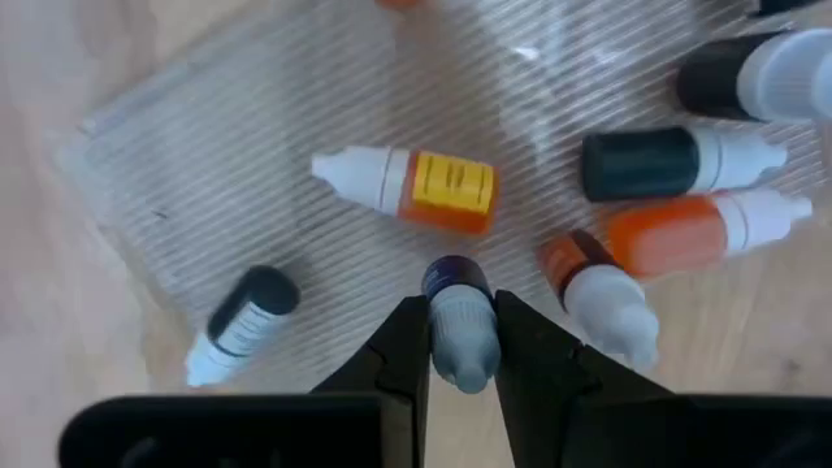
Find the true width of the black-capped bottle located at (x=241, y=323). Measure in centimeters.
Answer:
roughly 1.8cm
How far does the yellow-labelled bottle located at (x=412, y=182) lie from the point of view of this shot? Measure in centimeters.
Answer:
It's roughly 11.1cm from the lens.
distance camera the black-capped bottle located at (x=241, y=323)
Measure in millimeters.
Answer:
The camera is 128mm from the black-capped bottle located at (x=241, y=323).
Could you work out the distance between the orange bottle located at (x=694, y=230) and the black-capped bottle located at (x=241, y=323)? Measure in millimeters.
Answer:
Roughly 130mm.
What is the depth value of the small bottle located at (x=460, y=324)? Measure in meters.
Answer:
0.085m, roughly.
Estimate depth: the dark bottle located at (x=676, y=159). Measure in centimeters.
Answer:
It's roughly 10.4cm from the lens.
